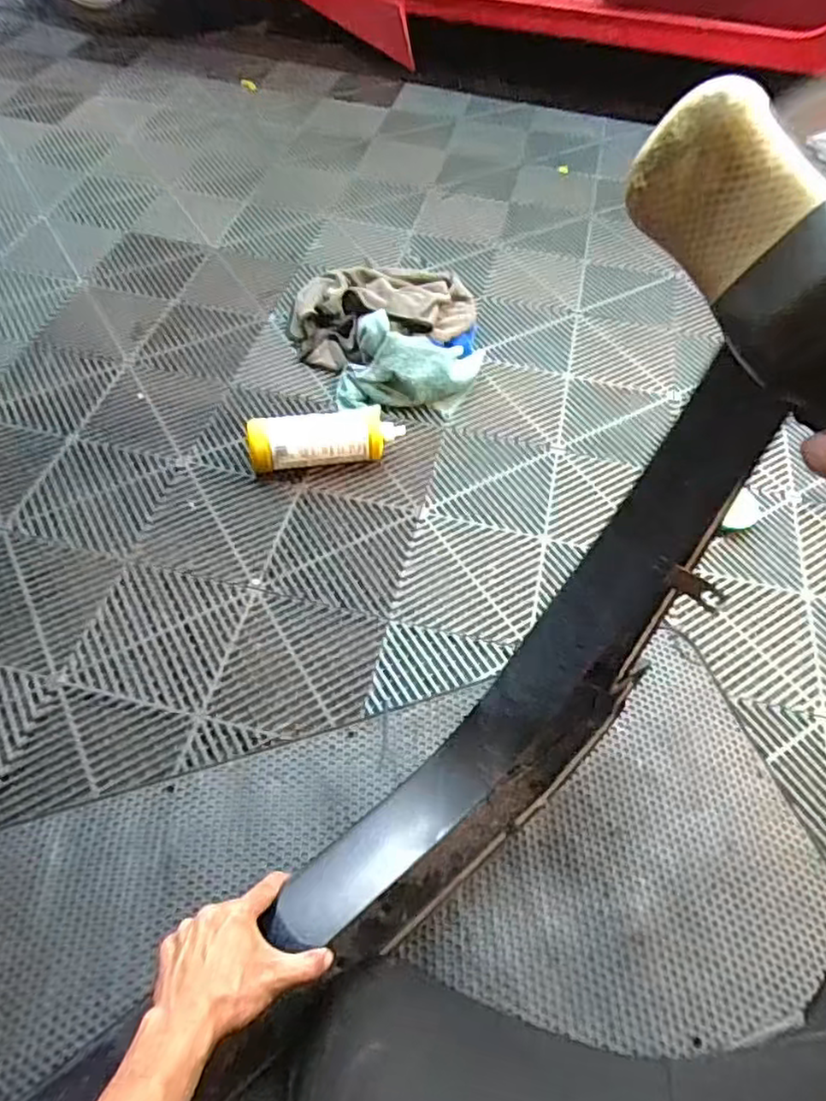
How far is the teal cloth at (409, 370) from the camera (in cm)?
119.0
